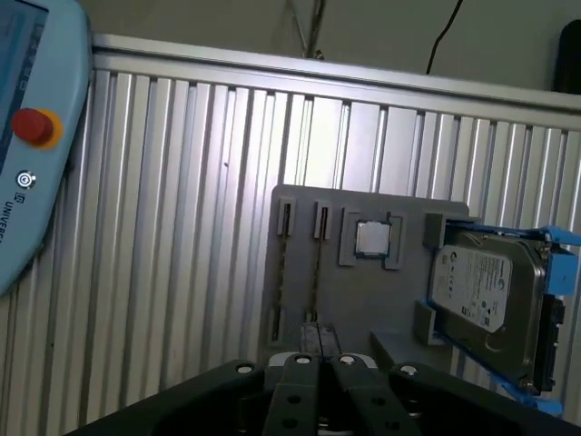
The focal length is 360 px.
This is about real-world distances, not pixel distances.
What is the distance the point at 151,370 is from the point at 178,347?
3.8 centimetres

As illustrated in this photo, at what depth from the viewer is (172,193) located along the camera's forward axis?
36.6cm

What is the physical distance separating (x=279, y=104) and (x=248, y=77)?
4.1cm

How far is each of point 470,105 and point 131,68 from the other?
13.85 inches

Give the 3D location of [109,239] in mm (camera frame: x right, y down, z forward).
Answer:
(-186, 17, 365)

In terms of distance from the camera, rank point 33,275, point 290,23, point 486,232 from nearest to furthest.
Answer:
point 486,232 < point 33,275 < point 290,23

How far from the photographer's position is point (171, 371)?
1.227ft

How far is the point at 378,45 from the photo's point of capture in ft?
3.673

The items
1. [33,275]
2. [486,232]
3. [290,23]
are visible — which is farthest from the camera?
[290,23]

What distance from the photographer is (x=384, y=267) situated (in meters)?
0.369

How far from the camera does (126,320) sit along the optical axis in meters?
0.371

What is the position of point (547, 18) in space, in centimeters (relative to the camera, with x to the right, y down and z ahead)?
(82.9, -65.8, 114.8)

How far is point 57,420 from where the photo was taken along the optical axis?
37.2 centimetres

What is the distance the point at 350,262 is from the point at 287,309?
0.081 meters

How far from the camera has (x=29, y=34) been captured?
32.6cm

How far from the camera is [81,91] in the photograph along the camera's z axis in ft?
1.080

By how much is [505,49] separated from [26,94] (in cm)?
131.6

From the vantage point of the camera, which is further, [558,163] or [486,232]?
[558,163]

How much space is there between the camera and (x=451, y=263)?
331 millimetres

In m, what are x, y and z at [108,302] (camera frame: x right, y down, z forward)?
(-0.189, 0.082, 0.368)

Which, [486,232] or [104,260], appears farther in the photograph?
[104,260]

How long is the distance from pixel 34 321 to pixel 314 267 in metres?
0.295

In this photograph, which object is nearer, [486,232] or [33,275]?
[486,232]
